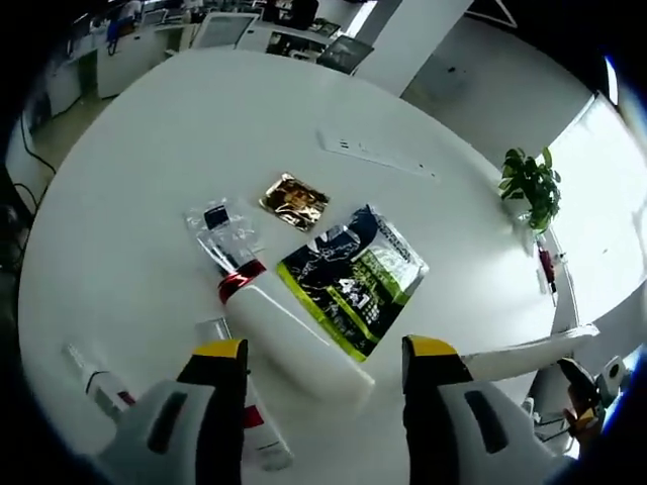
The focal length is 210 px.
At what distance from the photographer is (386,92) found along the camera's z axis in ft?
2.347

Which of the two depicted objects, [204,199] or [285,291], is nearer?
[285,291]

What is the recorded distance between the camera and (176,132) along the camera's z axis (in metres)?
0.207

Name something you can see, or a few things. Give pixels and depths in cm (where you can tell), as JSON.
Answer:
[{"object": "large white tube", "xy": [293, 338], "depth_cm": 12.4}, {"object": "white power strip", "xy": [376, 156], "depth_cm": 35.0}, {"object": "clear packet", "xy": [220, 230]}, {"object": "potted plant", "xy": [531, 187]}, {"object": "round white table", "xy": [152, 152]}, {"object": "gold sachet", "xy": [293, 200], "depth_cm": 22.5}]

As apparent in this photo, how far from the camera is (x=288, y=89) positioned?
1.235 ft

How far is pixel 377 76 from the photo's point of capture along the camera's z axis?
1.963m

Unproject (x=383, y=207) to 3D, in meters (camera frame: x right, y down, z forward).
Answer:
(0.076, -0.048, 0.282)

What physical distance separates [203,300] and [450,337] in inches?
10.87

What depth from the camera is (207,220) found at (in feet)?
0.573

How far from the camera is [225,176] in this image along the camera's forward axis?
0.679 ft

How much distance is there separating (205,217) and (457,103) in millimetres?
3182

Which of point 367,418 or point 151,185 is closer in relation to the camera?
point 367,418

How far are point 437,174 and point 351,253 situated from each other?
36.4cm

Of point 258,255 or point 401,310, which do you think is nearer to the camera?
point 258,255

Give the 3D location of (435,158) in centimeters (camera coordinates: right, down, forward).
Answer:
(29.2, -22.9, 49.4)

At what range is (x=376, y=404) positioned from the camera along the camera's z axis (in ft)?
0.493

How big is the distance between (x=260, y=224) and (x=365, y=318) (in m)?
0.133

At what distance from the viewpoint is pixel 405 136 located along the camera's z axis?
1.568 ft
